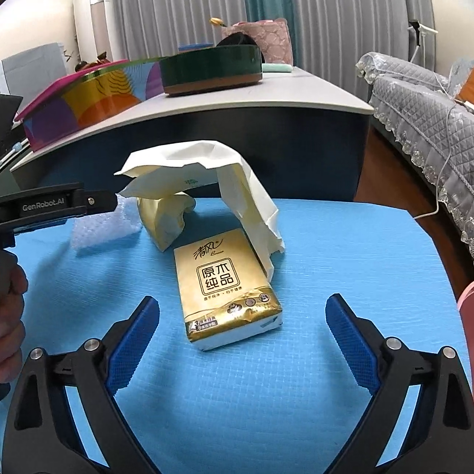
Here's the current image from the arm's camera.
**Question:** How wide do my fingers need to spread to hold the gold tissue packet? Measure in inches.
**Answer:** 2.1 inches

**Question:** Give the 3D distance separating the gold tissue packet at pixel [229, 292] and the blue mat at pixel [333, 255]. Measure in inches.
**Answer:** 3.7 inches

